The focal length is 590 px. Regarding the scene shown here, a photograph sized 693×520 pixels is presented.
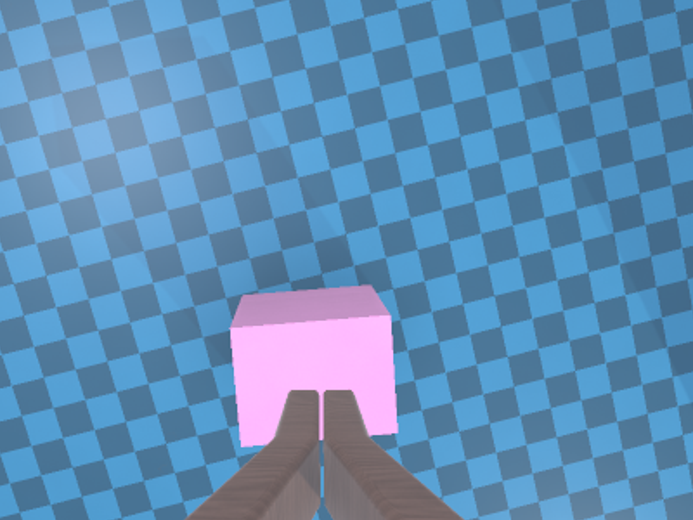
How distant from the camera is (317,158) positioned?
238mm

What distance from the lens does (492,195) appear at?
247 millimetres

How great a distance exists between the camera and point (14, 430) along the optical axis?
0.800 ft

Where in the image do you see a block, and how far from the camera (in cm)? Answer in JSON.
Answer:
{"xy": [312, 356], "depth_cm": 19.9}

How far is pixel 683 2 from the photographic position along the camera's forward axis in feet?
0.794

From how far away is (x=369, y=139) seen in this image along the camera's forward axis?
0.239 metres

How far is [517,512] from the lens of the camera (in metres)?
0.271

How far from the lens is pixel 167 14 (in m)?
0.223

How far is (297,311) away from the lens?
212 mm
